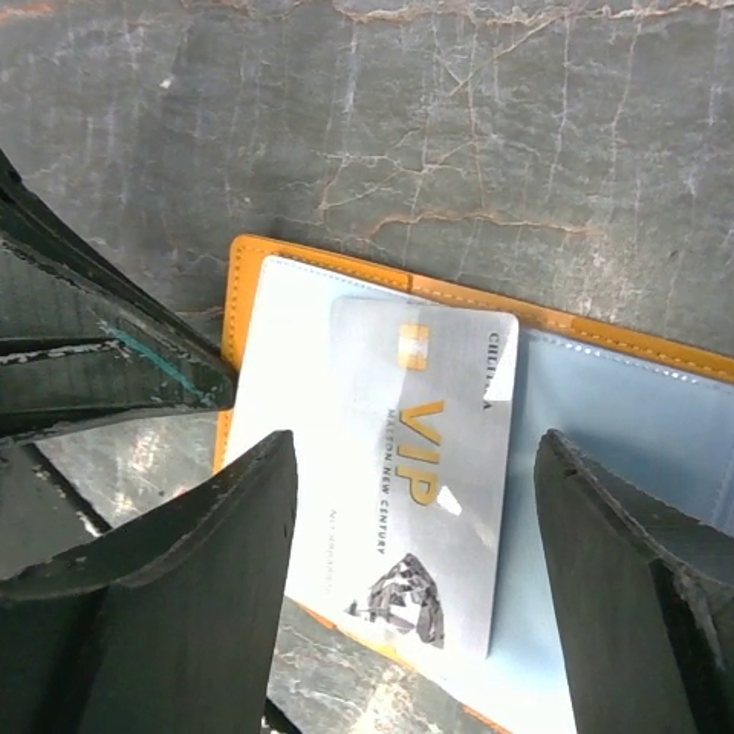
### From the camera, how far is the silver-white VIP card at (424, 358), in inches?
6.5 in

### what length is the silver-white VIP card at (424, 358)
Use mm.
88 mm

